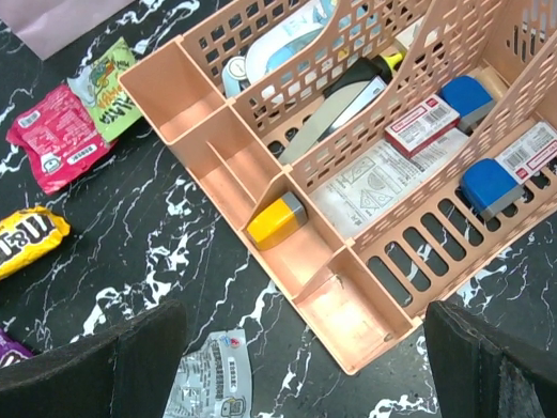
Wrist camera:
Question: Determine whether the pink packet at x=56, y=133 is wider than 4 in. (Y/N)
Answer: N

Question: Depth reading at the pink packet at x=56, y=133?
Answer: approx. 17.2 in

